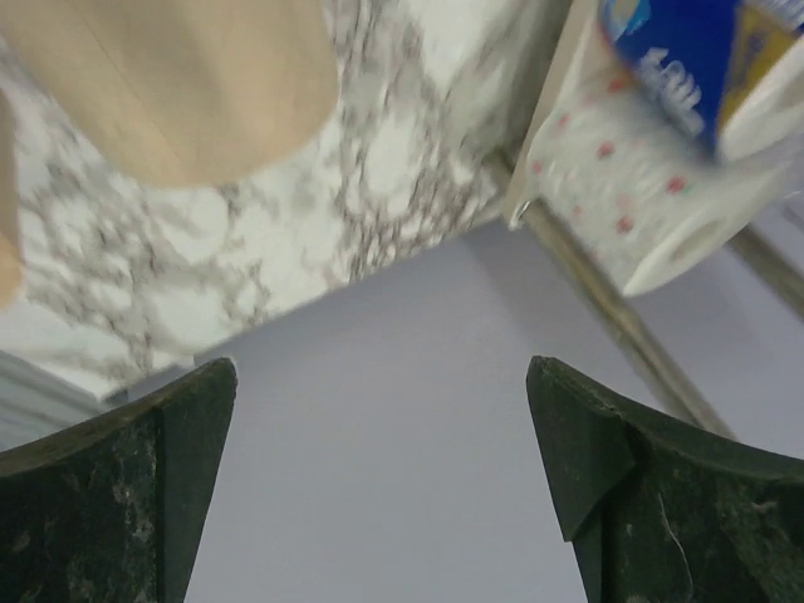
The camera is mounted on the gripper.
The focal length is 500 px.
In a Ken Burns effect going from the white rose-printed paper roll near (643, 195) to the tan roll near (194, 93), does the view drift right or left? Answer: left
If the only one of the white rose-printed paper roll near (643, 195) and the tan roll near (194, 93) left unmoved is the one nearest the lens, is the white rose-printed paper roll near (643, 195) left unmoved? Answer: no
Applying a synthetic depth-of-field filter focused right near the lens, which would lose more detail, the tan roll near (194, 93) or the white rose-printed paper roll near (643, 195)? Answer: the white rose-printed paper roll
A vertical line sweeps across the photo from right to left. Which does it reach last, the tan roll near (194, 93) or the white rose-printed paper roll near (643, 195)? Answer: the tan roll
